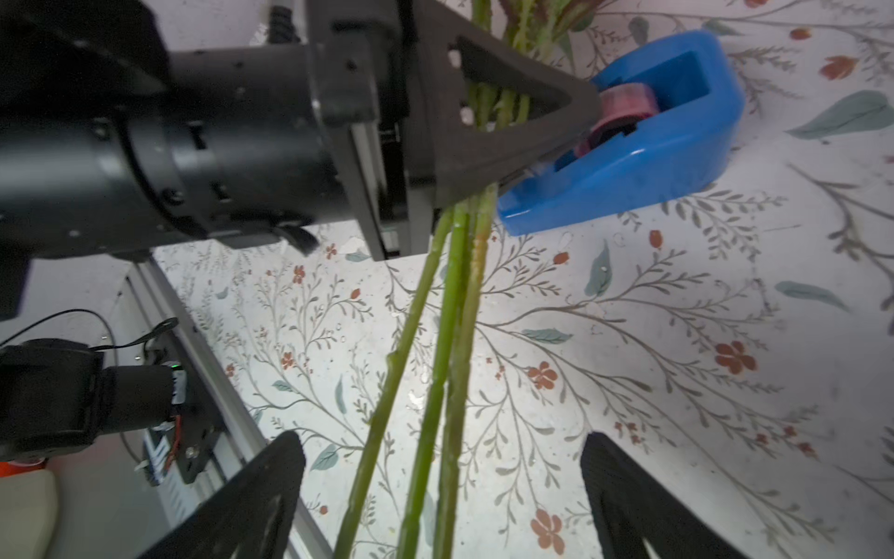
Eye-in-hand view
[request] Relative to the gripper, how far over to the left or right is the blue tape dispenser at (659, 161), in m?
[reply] For the blue tape dispenser at (659, 161): 0.096 meters right.
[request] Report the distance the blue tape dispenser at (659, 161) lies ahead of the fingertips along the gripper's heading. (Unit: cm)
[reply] 8.5 centimeters from the fingertips.
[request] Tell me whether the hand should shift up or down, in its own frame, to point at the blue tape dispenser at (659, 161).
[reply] To aim directly at the blue tape dispenser at (659, 161), the end effector must shift, in its own frame, up.
